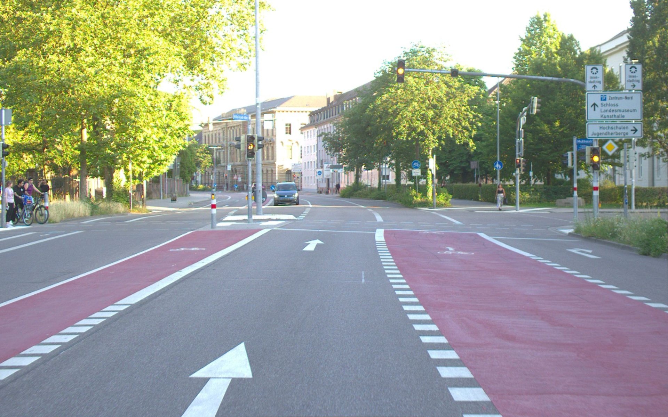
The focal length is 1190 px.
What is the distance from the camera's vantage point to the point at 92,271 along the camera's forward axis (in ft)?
64.0

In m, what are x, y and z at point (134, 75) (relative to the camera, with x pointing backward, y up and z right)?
(-60.40, 6.50, -10.01)

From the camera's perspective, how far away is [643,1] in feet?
245

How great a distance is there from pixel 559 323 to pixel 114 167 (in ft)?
200

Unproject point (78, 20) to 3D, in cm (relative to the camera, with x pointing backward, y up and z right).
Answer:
(-5863, 900, -1245)

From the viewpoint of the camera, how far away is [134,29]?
58.8m

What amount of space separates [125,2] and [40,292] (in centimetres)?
4517

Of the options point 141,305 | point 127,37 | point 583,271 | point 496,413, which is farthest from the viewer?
point 127,37

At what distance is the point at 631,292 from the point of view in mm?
17140

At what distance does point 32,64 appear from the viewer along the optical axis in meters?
56.1

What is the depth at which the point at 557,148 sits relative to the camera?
76.6 metres

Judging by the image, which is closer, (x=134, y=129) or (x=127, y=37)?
(x=127, y=37)

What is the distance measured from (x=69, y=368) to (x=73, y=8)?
51071 mm

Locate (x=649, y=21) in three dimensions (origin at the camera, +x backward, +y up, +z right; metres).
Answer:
(-73.73, 11.26, 19.65)

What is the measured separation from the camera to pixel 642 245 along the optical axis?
30.3 m

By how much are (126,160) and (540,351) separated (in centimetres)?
6142

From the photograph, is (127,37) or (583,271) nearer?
(583,271)

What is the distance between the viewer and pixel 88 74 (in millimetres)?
56935

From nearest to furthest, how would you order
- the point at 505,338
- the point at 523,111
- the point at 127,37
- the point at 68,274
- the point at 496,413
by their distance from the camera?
1. the point at 496,413
2. the point at 505,338
3. the point at 68,274
4. the point at 127,37
5. the point at 523,111

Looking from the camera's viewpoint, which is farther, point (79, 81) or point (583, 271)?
point (79, 81)

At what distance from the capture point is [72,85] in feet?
186

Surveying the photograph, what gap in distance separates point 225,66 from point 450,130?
14.5 meters

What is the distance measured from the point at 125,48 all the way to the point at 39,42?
14.7 ft
